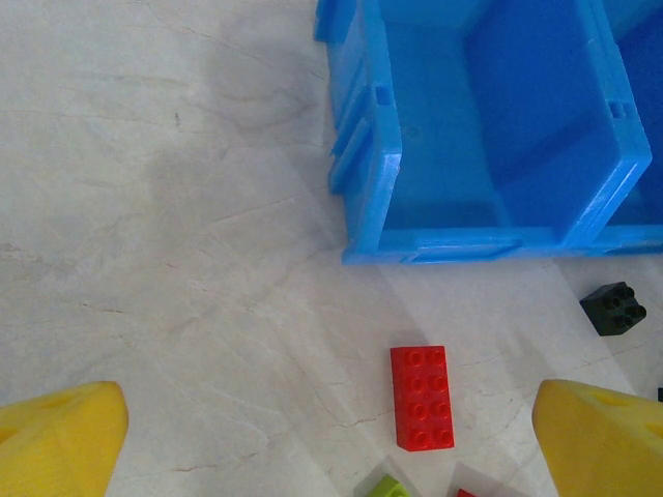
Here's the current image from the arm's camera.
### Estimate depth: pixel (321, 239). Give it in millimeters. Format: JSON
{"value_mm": 292}

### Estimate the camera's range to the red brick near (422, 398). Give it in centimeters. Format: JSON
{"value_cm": 25.7}

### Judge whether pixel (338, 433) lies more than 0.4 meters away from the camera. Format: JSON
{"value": false}

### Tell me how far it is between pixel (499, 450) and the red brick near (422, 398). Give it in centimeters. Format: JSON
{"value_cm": 7.8}

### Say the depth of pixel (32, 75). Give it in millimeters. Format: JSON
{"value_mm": 278}

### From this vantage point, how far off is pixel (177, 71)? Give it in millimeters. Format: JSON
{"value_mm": 302}

